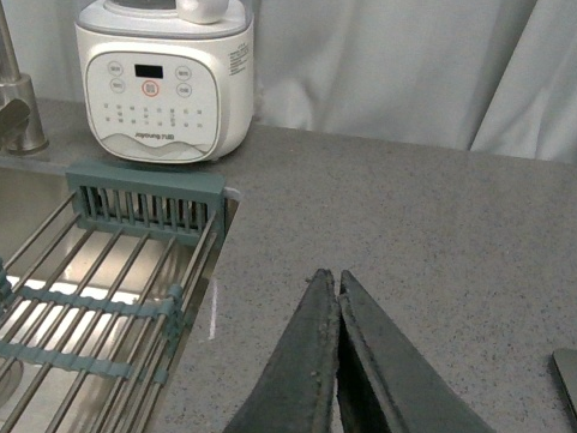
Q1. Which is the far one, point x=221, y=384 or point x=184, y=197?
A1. Point x=184, y=197.

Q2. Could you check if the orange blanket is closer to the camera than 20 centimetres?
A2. Orange blanket not visible.

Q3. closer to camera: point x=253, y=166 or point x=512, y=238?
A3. Point x=512, y=238.

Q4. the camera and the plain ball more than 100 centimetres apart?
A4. Not in frame.

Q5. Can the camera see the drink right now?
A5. No.

